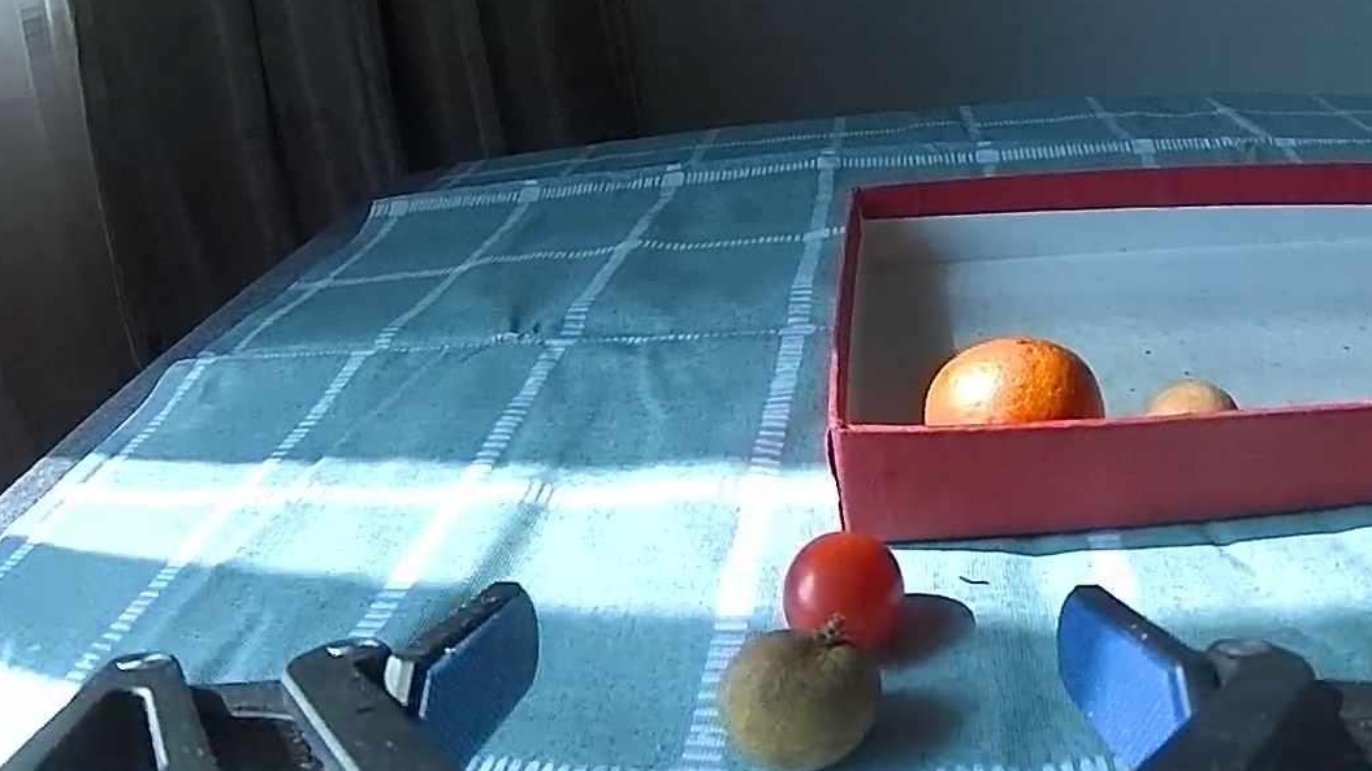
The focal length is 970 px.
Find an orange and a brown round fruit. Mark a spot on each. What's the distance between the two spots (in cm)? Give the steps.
Orange: at (1016, 377), depth ~ 22.4 cm
Brown round fruit: at (799, 701), depth ~ 16.5 cm
Difference across the image ~ 7.6 cm
Depth difference = 22.4 - 16.5 = 5.9 cm
Total distance = sqrt(difference across the image**2 + depth difference**2) = sqrt(7.6**2 + 5.9**2) = 9.6 cm
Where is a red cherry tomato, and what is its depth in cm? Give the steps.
Pixel: (849, 577)
Opposite edges: (788, 571), (901, 601)
Apparent size = sqrt((901 - 788)**2 + (601 - 571)**2) = 117 px
Actual size ~ 2.5 cm
Depth = focal length * actual size / apparent size = 970 * 2.5 / 117 = 20.7 cm
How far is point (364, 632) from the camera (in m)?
0.21
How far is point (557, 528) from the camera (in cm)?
25.4
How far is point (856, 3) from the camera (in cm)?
120.8
